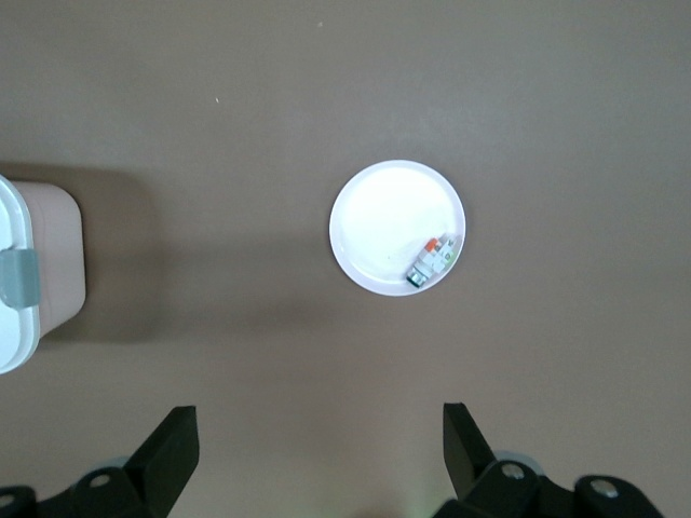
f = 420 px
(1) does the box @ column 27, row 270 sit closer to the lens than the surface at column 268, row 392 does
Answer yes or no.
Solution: yes
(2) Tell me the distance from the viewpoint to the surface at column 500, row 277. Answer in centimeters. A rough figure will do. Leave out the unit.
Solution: 59
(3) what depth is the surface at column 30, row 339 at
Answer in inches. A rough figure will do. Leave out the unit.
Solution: 19
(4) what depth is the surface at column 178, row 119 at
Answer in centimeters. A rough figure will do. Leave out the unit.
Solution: 56
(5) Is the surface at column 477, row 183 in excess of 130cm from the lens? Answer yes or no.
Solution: no
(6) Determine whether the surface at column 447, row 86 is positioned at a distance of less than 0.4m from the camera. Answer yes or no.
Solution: no
